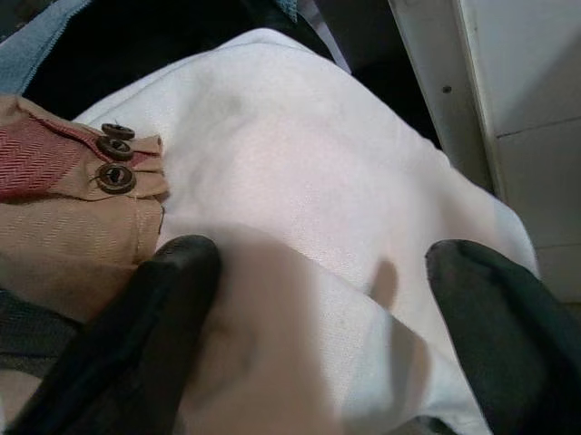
<question>Is there a tan garment in view?</question>
<answer>yes</answer>
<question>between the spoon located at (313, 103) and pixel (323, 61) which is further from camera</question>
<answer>The camera can't see the spoon from here.</answer>
